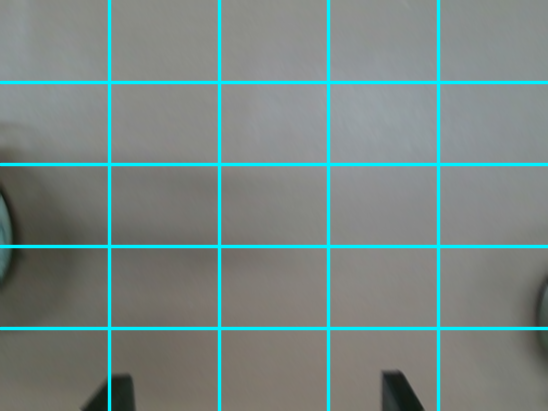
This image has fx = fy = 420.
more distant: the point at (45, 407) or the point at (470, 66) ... The point at (45, 407).
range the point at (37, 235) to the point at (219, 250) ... 24.3 cm.
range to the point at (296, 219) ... 54.2 cm.
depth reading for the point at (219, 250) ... 55.4 cm.
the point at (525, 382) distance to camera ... 56.1 cm.
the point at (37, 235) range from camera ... 56.3 cm.
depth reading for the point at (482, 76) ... 50.3 cm.
